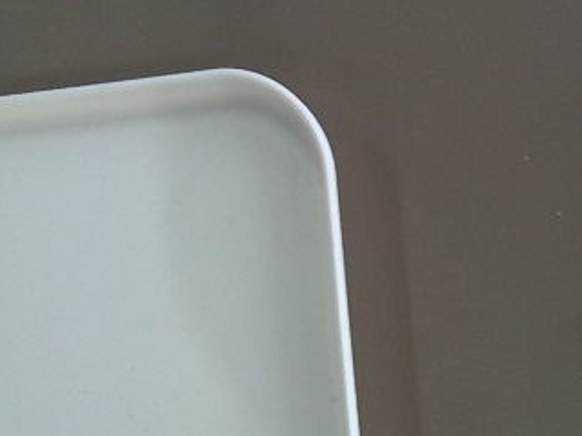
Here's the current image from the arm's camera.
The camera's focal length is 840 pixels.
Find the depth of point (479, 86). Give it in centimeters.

24.6

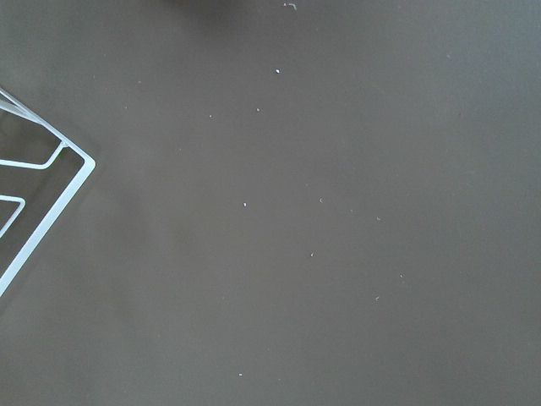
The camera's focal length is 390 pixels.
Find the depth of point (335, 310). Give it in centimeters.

30.7

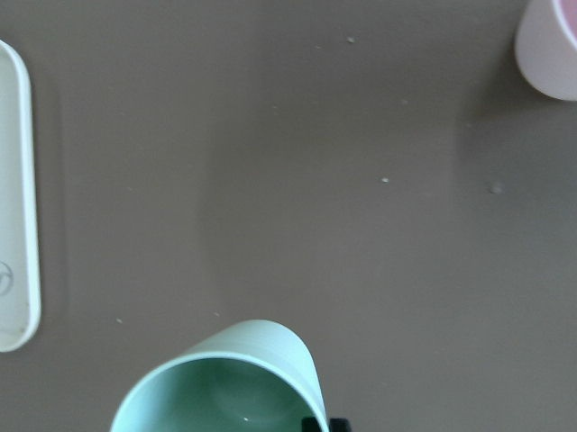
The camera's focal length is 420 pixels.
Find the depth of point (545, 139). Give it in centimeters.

21.9

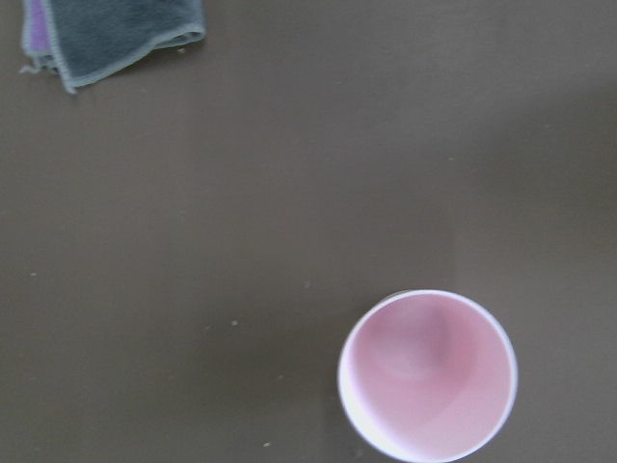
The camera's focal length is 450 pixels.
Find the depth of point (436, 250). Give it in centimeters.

27.8

